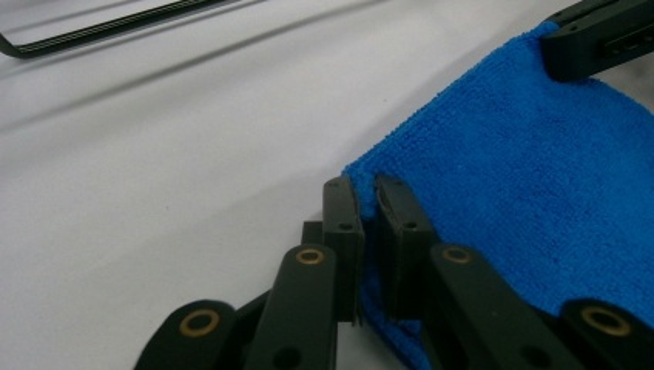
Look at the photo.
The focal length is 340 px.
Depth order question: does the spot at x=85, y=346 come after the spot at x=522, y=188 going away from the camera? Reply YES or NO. NO
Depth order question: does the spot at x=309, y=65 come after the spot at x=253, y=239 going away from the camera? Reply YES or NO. YES
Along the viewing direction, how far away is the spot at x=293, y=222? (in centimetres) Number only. 11.1
